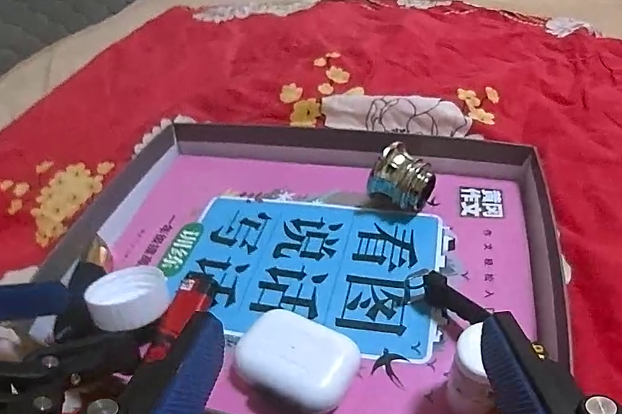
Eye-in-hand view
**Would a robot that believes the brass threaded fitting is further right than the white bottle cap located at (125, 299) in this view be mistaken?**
No

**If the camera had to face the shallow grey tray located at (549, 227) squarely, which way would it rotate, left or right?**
Right

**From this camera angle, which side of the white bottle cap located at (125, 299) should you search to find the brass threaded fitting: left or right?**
Right

